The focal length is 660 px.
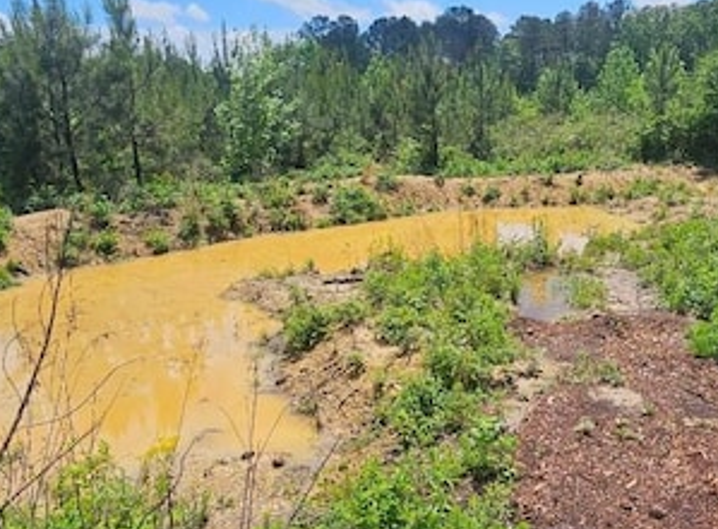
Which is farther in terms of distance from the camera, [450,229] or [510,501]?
[450,229]

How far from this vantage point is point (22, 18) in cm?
1679

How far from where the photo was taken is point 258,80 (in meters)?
23.4

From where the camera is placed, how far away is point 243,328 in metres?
10.8

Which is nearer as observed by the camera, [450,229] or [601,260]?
[601,260]

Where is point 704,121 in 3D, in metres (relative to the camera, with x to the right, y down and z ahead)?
(11.55, -4.76, 21.20)

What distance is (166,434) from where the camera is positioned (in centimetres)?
757

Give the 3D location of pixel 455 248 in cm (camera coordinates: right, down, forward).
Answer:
(222, -36, 1479)

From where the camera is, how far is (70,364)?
9.79m

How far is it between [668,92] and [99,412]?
23.0 m

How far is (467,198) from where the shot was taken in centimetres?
2022

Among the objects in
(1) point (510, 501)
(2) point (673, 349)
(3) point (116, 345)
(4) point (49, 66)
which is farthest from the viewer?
(4) point (49, 66)

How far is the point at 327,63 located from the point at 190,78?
8603 mm

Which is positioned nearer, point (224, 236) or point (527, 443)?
point (527, 443)

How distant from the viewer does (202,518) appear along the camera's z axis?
204 inches

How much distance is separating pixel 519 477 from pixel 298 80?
939 inches

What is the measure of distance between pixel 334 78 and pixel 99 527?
90.1 ft

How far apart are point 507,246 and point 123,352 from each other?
7.16 meters

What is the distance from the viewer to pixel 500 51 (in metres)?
67.7

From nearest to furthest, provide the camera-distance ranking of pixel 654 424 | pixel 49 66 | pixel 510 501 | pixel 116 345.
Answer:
pixel 510 501 < pixel 654 424 < pixel 116 345 < pixel 49 66

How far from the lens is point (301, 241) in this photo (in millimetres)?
17047

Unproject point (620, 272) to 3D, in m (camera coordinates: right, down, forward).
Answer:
(4.68, 0.14, 11.42)

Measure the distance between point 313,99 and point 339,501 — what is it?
23.2 m
